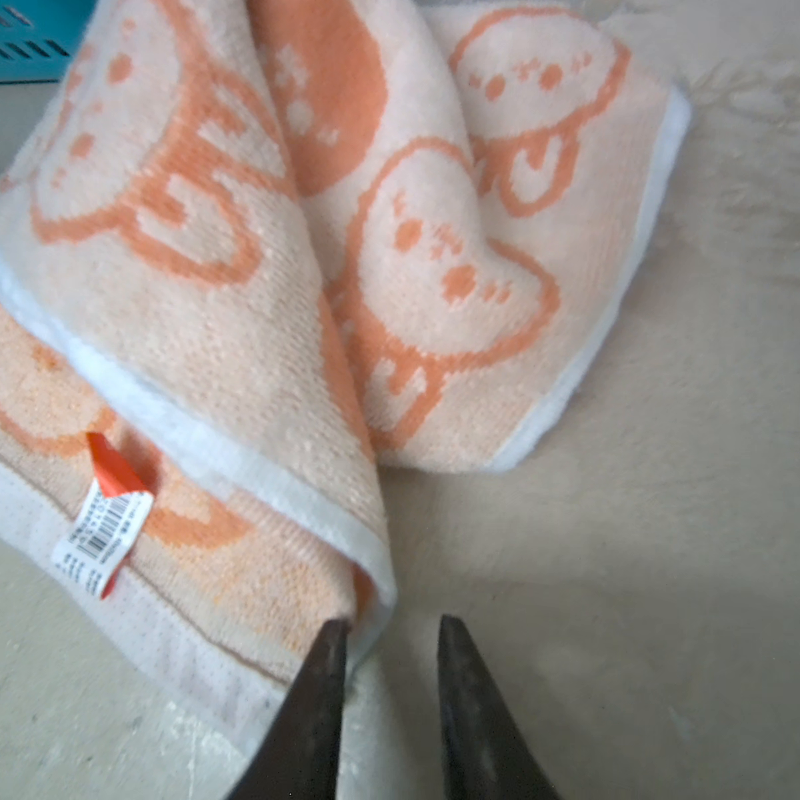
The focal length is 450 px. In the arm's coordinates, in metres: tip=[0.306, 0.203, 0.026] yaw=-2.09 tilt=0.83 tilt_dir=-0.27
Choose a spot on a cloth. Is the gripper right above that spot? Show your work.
Cloth: at (223, 215)
Where the gripper would land: (400, 642)
Gap right in the picture: about -0.017 m
Gap up in the picture: about 0.071 m
Picture right, in the arm's axes = (cos(yaw), sin(yaw)) = (cos(-2.09), sin(-2.09)) = (-0.496, -0.868)
Picture up, in the arm's axes = (-sin(yaw), cos(yaw)) = (0.868, -0.496)
Move = gap right * picture right + gap up * picture up = -0.017 * (-0.496, -0.868) + 0.071 * (0.868, -0.496) = (0.070, -0.020) m
Target = tip + move = (0.306, 0.203) + (0.070, -0.020) = (0.376, 0.183) m
Length of the move = sqrt(0.070^2 + (-0.020)^2) = 0.073 m
Lined up (within 0.02 m)? 0.073 >= 0.02, so no
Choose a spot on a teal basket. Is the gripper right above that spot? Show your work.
Teal basket: at (6, 37)
Where the gripper would land: (400, 642)
Gap right in the picture: about -0.141 m
Gap up in the picture: about 0.191 m
Picture right, in the arm's axes = (cos(yaw), sin(yaw)) = (cos(-2.09), sin(-2.09)) = (-0.496, -0.868)
Picture up, in the arm's axes = (-sin(yaw), cos(yaw)) = (0.868, -0.496)
Move = gap right * picture right + gap up * picture up = -0.141 * (-0.496, -0.868) + 0.191 * (0.868, -0.496) = (0.236, 0.028) m
Target = tip + move = (0.306, 0.203) + (0.236, 0.028) = (0.542, 0.231) m
Length of the move = sqrt(0.236^2 + 0.028^2) = 0.238 m
Lined up (within 0.02 m)? 0.238 >= 0.02, so no
